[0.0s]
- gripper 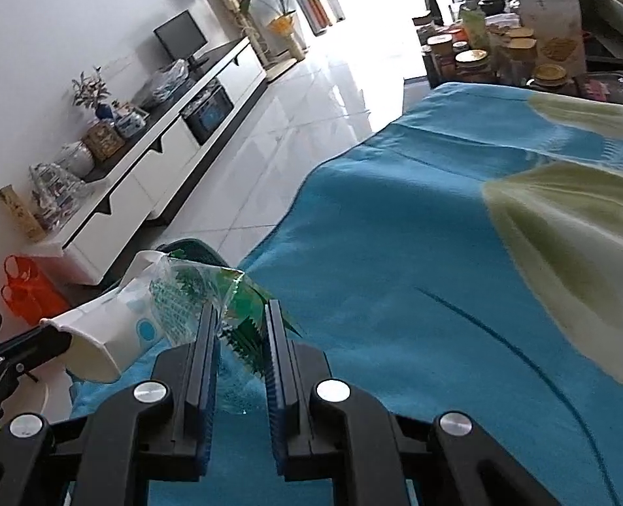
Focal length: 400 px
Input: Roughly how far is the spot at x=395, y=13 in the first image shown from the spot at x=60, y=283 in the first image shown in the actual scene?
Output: It comes to 3.37m.
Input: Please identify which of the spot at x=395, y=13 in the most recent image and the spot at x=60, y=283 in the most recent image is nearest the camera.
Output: That's the spot at x=60, y=283 in the most recent image.
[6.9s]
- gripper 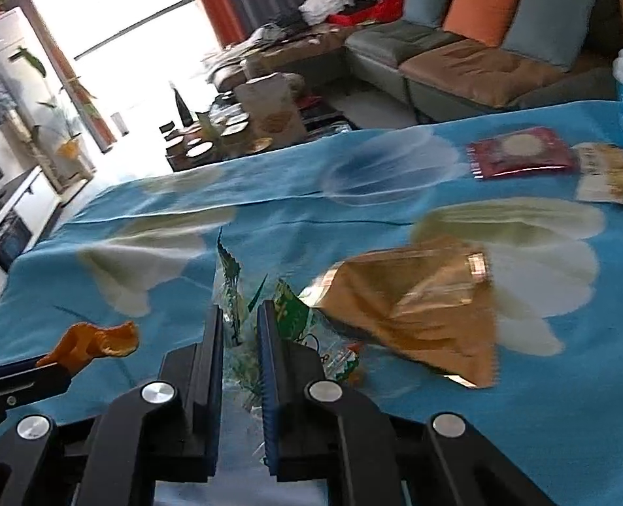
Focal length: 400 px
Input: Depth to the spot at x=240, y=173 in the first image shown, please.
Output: Looks like 2.05m.
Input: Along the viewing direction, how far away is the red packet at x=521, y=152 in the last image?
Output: The red packet at x=521, y=152 in the last image sits about 0.27m away.
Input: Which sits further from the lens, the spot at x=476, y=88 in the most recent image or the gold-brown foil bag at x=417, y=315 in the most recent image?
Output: The spot at x=476, y=88 in the most recent image, by depth.
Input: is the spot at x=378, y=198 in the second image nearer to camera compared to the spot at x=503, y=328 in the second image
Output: no
